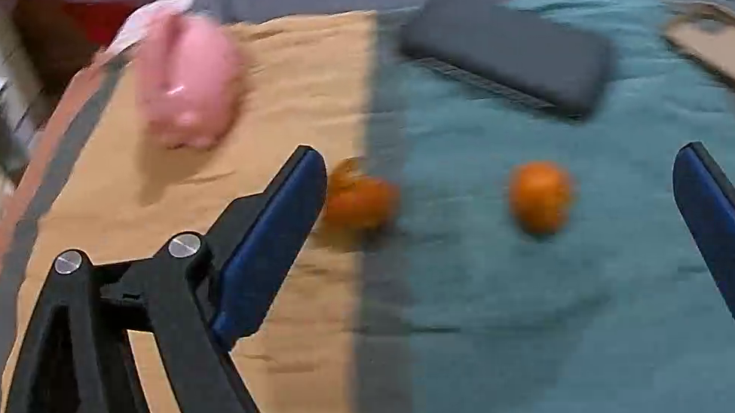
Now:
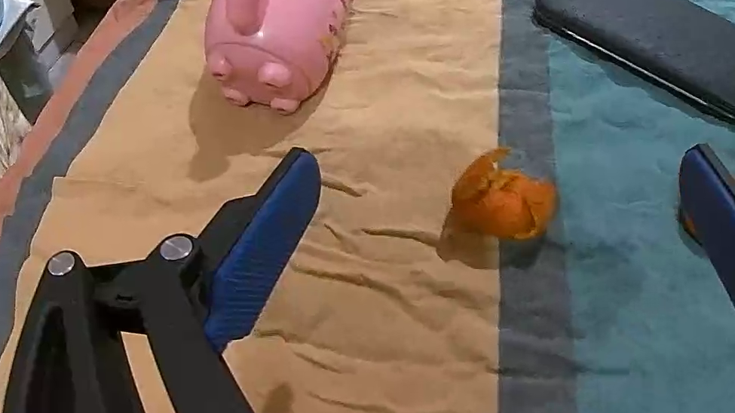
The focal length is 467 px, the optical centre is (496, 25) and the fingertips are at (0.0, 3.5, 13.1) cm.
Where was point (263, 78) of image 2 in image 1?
[180, 124]
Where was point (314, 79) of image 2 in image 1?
[221, 121]
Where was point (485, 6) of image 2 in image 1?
[358, 46]
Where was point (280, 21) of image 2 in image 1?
[189, 79]
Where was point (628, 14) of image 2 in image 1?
[477, 36]
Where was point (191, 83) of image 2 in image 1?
[136, 134]
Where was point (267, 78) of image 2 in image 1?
[184, 124]
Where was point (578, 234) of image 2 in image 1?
[421, 222]
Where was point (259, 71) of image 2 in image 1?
[177, 119]
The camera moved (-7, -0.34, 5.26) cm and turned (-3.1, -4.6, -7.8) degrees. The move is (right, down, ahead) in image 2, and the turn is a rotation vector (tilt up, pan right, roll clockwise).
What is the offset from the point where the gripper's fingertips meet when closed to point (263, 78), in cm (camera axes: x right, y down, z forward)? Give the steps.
In image 1: (180, 124)
Lens distortion: too large to triangulate
Depth ≈ 19.9 cm
Right of the camera ≈ -11.0 cm
Down from the camera ≈ 2.5 cm
From the fingertips = (right, down, depth) - fingertips = (-11.0, 2.5, 19.9) - (0.0, 3.5, 13.1) = (-11.0, -1.0, 6.8) cm
If I closed now, would that point be between the fingertips? no
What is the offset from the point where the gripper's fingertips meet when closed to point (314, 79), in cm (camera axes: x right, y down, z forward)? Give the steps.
In image 1: (221, 121)
Lens distortion: too large to triangulate
Depth ≈ 22.4 cm
Right of the camera ≈ -9.3 cm
Down from the camera ≈ 2.8 cm
From the fingertips = (right, down, depth) - fingertips = (-9.3, 2.8, 22.4) - (0.0, 3.5, 13.1) = (-9.3, -0.7, 9.3) cm
If I closed now, would that point be between the fingertips? no
